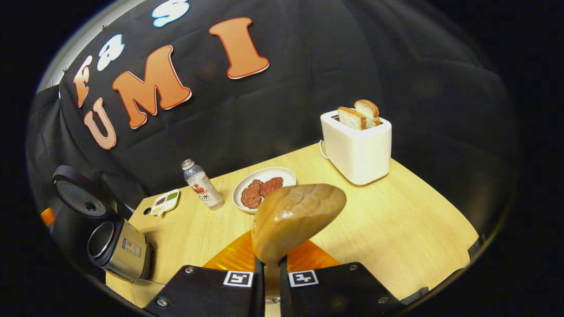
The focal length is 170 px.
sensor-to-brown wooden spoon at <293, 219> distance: 0.073 m
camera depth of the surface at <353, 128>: 0.370 m
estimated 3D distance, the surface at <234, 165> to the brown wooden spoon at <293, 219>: 0.693 m
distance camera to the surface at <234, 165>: 0.731 m
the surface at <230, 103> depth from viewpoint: 0.589 m
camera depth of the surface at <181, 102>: 0.542 m
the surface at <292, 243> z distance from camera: 0.080 m
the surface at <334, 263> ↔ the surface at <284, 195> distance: 0.064 m
